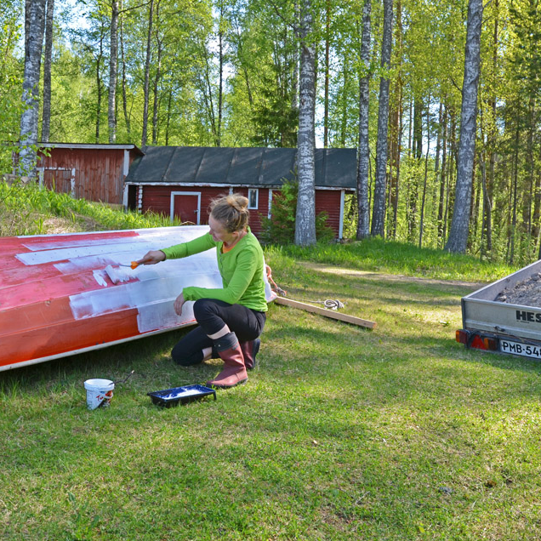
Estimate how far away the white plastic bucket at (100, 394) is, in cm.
375.4
